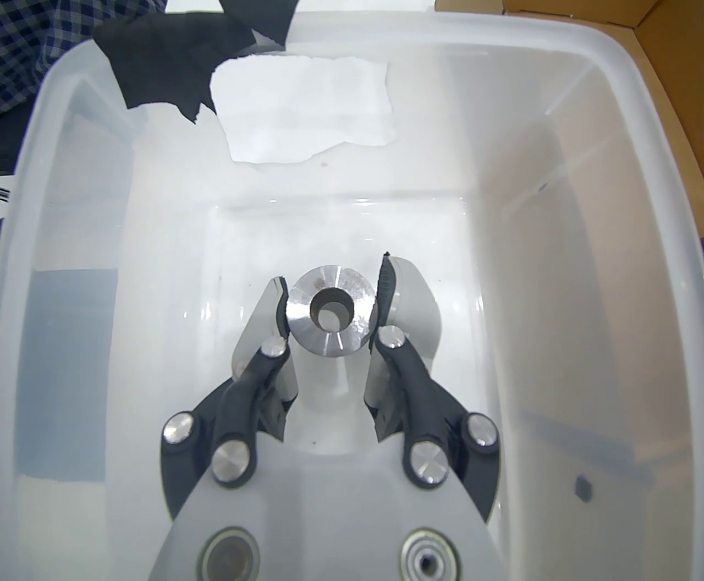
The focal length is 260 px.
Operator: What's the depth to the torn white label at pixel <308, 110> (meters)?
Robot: Somewhere near 0.106 meters.
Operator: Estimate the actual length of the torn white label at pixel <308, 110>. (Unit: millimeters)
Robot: Probably 70 millimeters.
